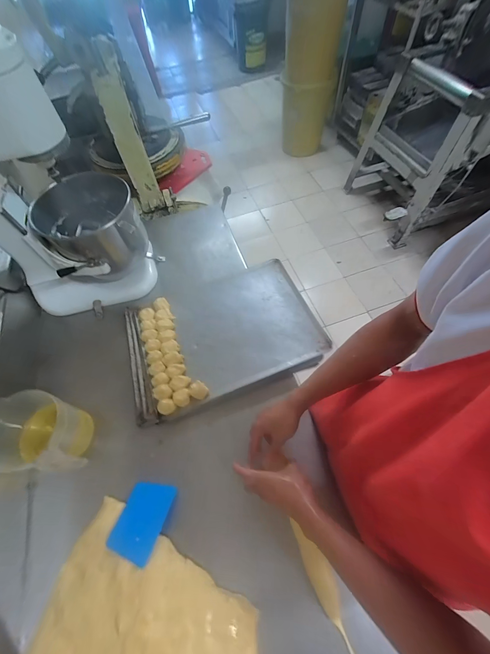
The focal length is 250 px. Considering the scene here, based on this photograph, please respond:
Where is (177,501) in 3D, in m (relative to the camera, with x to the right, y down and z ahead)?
(-0.141, 0.363, 0.527)

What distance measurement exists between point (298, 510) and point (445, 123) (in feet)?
6.969

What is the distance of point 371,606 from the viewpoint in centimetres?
30.6

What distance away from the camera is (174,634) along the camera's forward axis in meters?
0.402

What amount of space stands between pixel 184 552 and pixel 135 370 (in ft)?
1.297

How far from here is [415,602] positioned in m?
0.298

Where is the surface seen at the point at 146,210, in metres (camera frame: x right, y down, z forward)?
(-0.377, -0.447, 0.968)

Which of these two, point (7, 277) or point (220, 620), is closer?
point (220, 620)

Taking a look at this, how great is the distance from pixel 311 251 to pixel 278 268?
1223 millimetres

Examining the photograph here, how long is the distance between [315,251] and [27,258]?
1652 millimetres

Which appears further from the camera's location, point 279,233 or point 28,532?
point 279,233

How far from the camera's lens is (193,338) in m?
0.672

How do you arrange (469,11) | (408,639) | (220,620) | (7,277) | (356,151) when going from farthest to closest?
1. (356,151)
2. (469,11)
3. (7,277)
4. (220,620)
5. (408,639)

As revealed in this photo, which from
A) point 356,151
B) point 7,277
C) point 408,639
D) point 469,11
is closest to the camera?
point 408,639

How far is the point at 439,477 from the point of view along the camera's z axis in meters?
0.192

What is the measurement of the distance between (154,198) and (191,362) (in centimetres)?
67.2

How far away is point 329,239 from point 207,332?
1556 millimetres

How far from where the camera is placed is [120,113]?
774 mm

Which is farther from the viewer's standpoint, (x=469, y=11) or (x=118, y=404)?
(x=469, y=11)

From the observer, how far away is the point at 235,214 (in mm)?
2223

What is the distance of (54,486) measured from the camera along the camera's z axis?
1.893 feet

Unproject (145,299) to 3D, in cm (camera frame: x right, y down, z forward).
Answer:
(-30.0, -8.1, 76.0)

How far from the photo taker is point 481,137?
1.265m
